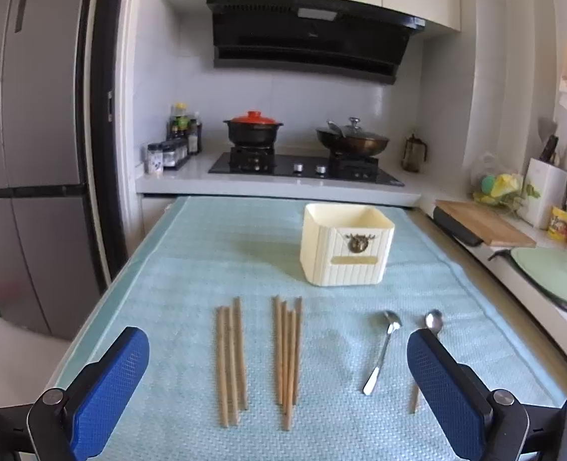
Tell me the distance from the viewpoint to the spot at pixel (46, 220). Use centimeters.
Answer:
~94.9 centimeters
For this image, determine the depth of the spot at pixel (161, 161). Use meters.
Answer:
~1.034 meters
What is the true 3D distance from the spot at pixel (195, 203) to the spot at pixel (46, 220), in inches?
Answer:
~25.4 inches
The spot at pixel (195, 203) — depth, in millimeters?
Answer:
~957 millimeters
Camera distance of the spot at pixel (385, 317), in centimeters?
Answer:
~50.7 centimeters
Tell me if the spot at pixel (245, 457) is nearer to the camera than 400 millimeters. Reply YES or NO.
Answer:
YES
